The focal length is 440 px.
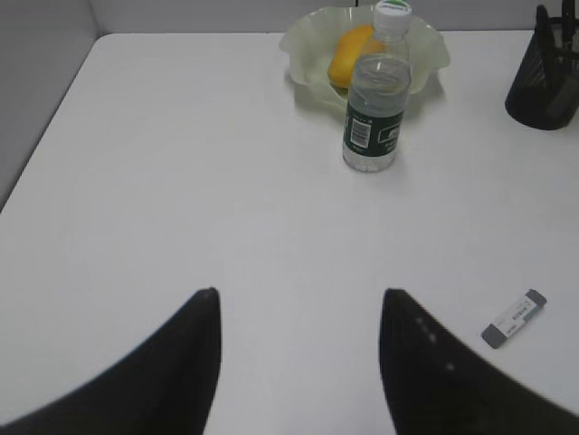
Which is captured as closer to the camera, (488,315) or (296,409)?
(296,409)

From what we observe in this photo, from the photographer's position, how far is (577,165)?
495 millimetres

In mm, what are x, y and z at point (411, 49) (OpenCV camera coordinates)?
(161, -201, 595)

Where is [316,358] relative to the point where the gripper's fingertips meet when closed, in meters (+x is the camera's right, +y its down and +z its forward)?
(0.018, 0.089, 0.234)

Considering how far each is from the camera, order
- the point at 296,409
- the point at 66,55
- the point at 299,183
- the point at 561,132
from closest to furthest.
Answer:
the point at 296,409
the point at 299,183
the point at 561,132
the point at 66,55

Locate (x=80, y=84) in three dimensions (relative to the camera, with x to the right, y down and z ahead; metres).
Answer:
(-0.280, -0.155, 0.599)

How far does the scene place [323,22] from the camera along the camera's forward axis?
0.612m

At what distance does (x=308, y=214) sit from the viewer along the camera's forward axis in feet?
1.478

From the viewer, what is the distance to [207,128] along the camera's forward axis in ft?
1.771

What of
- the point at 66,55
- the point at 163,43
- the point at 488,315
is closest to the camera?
the point at 488,315

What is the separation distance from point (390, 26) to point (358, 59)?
4.7 cm

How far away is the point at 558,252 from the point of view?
16.51 inches

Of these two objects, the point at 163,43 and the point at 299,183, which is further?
the point at 163,43

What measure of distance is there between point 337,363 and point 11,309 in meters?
0.279

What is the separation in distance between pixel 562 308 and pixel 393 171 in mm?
201

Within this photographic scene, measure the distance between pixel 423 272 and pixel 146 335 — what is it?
24.7cm

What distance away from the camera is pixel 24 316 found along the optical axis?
0.378m

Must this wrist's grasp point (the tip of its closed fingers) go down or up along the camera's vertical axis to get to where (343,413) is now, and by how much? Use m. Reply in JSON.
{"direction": "down", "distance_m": 0.120}

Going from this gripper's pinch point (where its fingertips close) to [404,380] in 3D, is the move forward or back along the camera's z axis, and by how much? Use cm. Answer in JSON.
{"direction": "back", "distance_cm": 2.2}

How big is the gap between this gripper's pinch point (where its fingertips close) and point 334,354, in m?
0.253

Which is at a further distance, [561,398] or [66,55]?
[66,55]

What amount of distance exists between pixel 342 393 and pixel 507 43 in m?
0.569

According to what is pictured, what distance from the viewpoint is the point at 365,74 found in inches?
16.24

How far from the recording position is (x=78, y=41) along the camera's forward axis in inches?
24.47

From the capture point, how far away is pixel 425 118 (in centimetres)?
55.0

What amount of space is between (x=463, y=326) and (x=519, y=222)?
137mm

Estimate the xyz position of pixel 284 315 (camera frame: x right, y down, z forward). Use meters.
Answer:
(-0.004, 0.097, 0.377)
